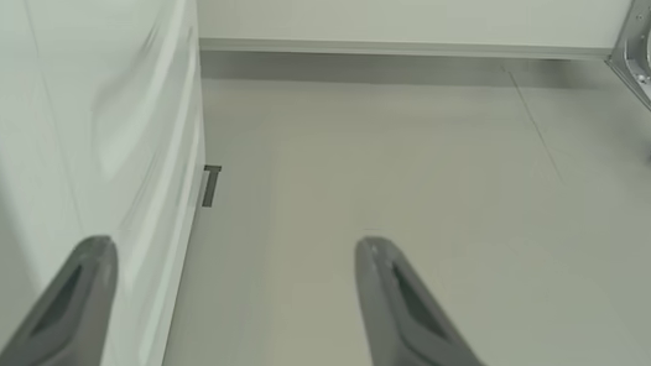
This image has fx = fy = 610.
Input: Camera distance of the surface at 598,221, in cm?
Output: about 74.9 cm
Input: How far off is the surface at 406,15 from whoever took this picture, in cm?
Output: about 89.5 cm
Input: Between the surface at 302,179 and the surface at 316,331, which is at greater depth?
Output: the surface at 302,179
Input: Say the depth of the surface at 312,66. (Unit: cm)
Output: about 106.0 cm
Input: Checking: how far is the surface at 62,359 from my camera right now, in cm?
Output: about 7.5 cm
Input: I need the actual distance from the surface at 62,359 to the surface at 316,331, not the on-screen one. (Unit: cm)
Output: about 51.3 cm
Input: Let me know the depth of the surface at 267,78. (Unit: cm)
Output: about 101.6 cm
